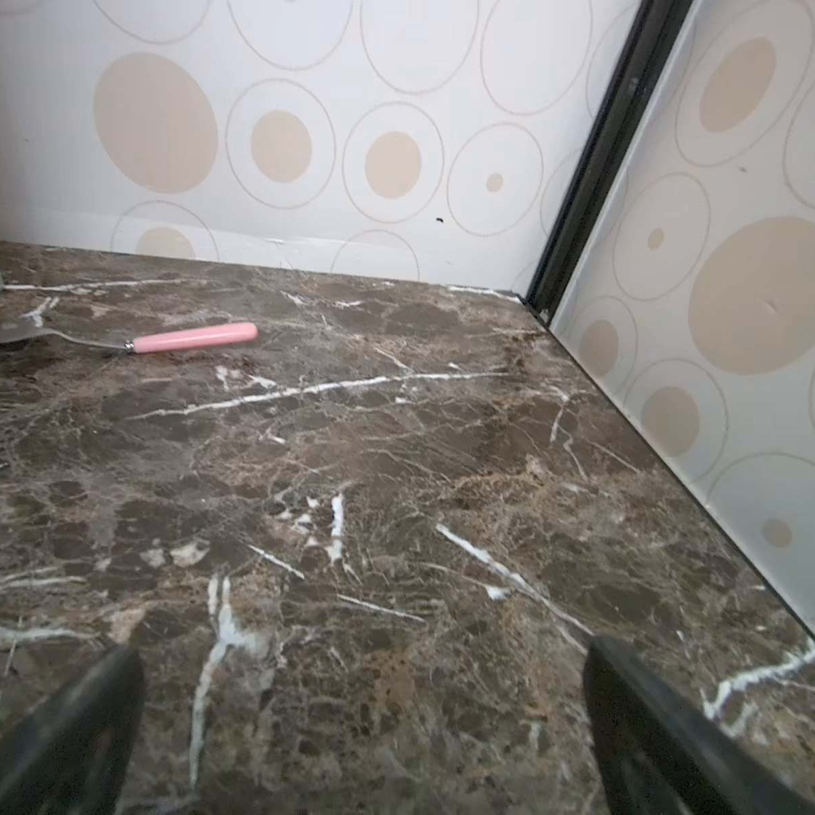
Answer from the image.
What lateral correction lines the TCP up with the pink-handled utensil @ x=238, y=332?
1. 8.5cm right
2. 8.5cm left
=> 2
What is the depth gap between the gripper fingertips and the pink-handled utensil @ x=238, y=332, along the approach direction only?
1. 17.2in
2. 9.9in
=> 2
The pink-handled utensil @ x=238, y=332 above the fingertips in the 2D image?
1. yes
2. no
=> 1
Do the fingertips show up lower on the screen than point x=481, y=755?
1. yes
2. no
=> 2
